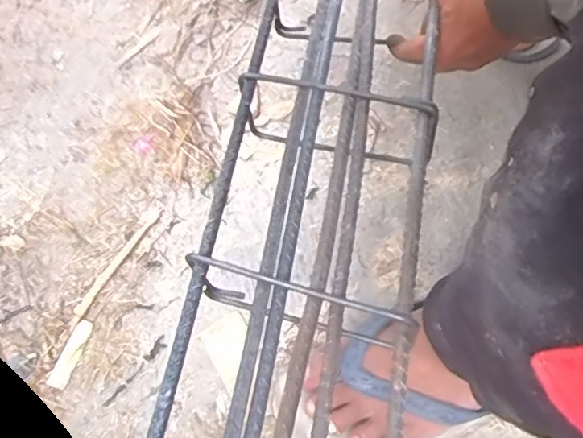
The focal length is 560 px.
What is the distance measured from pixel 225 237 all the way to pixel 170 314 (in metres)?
0.092

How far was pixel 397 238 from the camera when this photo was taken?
561 mm

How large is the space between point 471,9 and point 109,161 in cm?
39.7

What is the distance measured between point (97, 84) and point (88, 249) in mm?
213

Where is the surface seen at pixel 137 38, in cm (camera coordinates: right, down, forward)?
(-18.9, -22.2, 69.0)

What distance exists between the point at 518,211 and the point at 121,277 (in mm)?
489

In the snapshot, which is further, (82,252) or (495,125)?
(495,125)

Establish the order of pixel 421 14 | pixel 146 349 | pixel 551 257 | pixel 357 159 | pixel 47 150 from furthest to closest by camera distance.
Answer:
pixel 421 14, pixel 47 150, pixel 146 349, pixel 357 159, pixel 551 257

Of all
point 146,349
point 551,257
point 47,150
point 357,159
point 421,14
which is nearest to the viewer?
point 551,257

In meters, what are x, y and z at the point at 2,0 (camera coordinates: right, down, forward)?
(-0.374, -0.283, 0.729)

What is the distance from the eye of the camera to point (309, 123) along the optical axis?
386 millimetres

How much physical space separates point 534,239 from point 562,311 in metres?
0.013

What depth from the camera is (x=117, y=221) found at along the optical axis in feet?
1.877

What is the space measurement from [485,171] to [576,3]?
11.64 inches

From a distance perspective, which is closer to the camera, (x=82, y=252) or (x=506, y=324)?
(x=506, y=324)

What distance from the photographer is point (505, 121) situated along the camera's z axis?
628 mm

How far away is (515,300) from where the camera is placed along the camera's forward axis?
0.353ft

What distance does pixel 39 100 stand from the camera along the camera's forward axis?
2.135ft

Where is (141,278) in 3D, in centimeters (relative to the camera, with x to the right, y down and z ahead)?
(-14.6, 5.8, 54.7)

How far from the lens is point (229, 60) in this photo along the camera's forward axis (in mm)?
674

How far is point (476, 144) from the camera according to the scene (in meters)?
0.613

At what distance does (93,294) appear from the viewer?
1.748 ft

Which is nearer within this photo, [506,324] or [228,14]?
[506,324]
